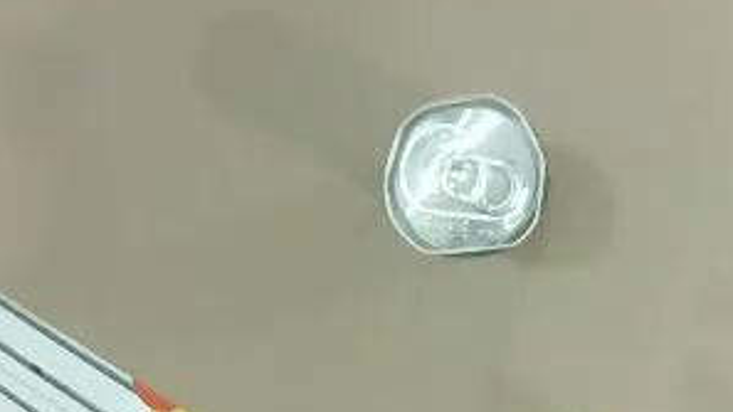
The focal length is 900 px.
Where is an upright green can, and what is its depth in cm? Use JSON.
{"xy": [467, 171], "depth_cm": 26.3}
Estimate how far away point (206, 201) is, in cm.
42.4
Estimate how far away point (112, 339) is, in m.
0.438
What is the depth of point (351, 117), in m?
0.403
